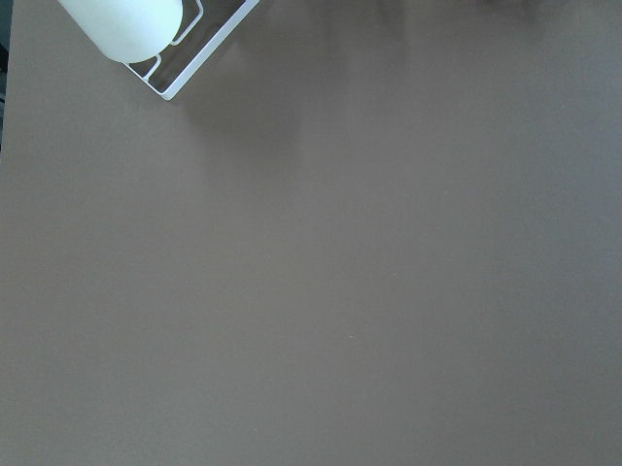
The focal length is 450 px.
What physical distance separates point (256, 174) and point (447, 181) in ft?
0.553

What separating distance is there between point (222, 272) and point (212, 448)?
0.151 m

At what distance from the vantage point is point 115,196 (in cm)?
42.3

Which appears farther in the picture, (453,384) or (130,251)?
(130,251)

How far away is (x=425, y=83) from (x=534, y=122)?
9.8 centimetres

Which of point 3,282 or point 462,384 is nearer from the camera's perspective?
point 462,384

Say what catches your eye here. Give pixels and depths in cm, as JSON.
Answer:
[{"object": "white cup", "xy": [125, 24], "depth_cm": 31.5}]

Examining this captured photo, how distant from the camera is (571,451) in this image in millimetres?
356

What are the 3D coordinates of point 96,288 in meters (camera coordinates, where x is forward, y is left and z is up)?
(0.415, 0.197, -0.049)

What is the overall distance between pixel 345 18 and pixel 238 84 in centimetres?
11.5

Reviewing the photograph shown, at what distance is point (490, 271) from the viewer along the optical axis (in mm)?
377

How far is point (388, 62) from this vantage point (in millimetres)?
406

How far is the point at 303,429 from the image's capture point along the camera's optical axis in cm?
38.2

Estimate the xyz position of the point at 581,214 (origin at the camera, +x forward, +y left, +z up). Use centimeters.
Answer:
(37.4, -22.4, 1.8)

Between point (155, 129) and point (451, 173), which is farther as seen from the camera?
point (155, 129)

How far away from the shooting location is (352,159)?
40.1 cm

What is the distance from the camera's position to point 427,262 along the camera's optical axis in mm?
384

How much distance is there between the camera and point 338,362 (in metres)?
0.384
